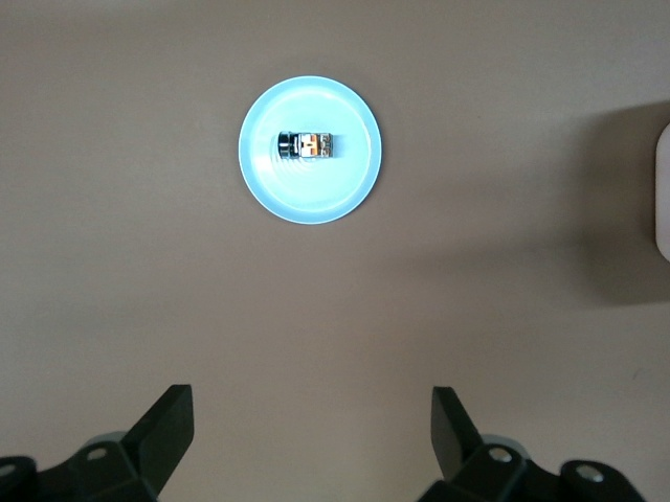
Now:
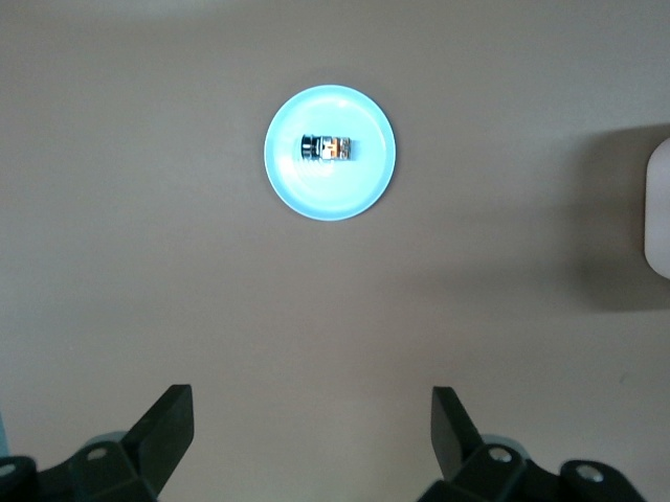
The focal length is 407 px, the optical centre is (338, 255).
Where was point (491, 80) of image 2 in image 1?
[482, 61]
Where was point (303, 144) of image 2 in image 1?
[280, 143]
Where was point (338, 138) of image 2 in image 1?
[318, 134]
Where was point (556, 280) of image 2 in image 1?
[561, 275]
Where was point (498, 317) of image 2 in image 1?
[501, 317]
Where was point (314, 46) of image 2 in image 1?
[286, 33]
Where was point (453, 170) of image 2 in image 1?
[445, 163]
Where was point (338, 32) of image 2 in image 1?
[312, 17]
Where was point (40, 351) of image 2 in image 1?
[15, 377]
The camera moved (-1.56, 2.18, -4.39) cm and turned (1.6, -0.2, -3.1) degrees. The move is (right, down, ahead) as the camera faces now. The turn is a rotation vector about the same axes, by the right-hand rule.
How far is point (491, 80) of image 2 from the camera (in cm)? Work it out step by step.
In image 1: (482, 61)
Lens distortion: small
Corrected for the turn = (482, 61) rotated by (-1.6, 0.2, 3.1) degrees = (492, 82)
Disparity in y = 82 − 80 = 2 px, too small to triangulate
Estimated depth ≈ 55.1 cm
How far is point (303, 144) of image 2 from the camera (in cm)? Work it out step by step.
In image 1: (280, 143)
Lens distortion: small
Corrected for the turn = (280, 143) rotated by (-1.6, 0.2, 3.1) degrees = (288, 152)
Disparity in x = 288 − 303 = -15 px
Pixels from centre = 288 − 338 = -50 px
Depth = (focal length × move right − pixels from centre × move ahead) ÷ disparity = (407 × (-1.56) − (-50) × (-4.39)) ÷ (-15) = (-634.92 − 219.5) ÷ (-15) = -854.42 ÷ (-15) = 57.0 cm
